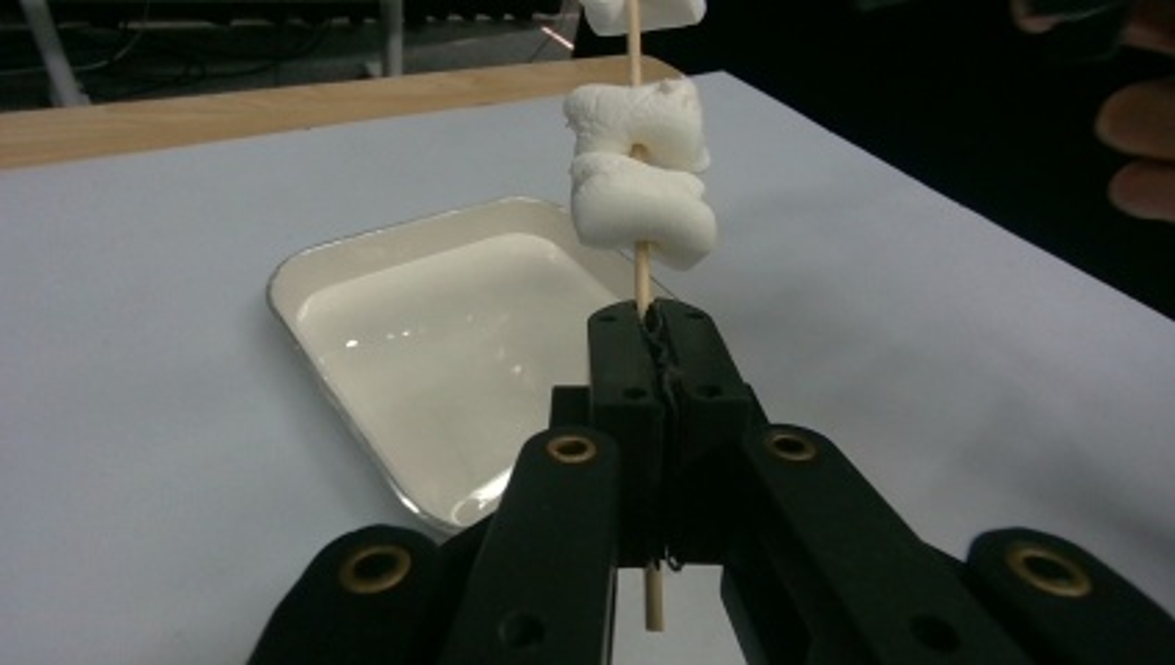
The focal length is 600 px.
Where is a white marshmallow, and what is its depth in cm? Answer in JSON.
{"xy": [638, 200], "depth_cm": 8.9}
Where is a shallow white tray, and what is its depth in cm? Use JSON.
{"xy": [433, 308], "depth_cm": 26.3}
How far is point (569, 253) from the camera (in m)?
0.309
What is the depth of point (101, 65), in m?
1.469
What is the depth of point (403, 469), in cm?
20.5
